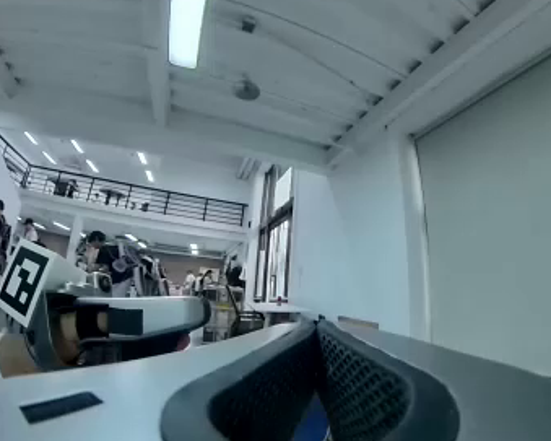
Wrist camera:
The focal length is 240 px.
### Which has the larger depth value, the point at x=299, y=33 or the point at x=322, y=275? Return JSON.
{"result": "point at x=322, y=275"}

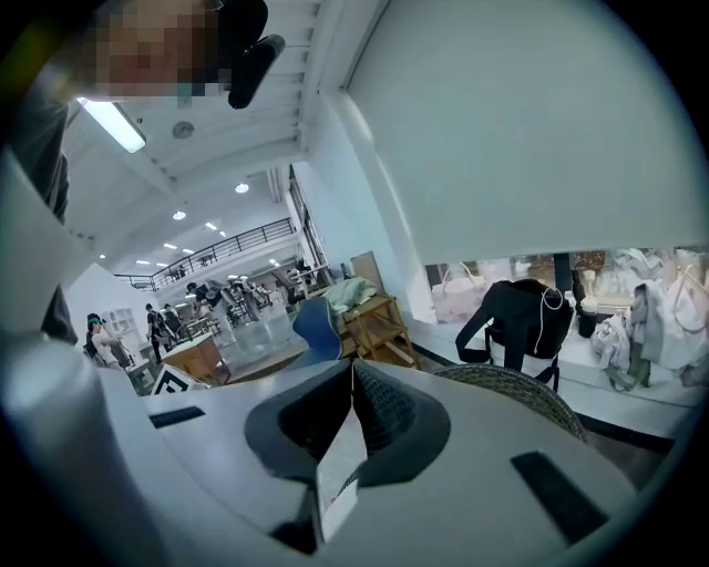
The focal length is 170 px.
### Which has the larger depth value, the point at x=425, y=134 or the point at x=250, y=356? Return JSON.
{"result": "point at x=250, y=356"}

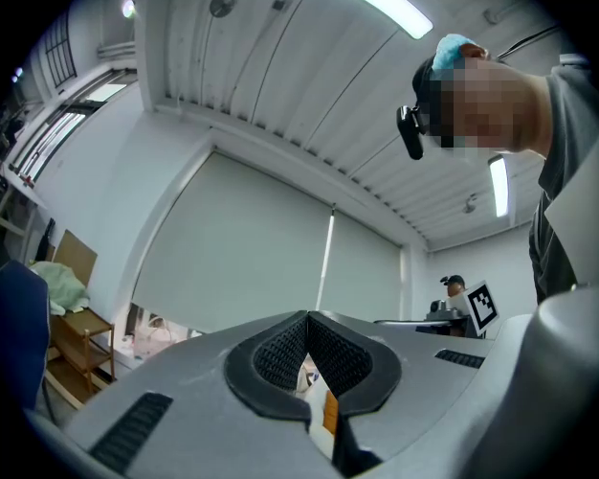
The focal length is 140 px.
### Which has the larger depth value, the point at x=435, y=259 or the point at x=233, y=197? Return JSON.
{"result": "point at x=435, y=259"}

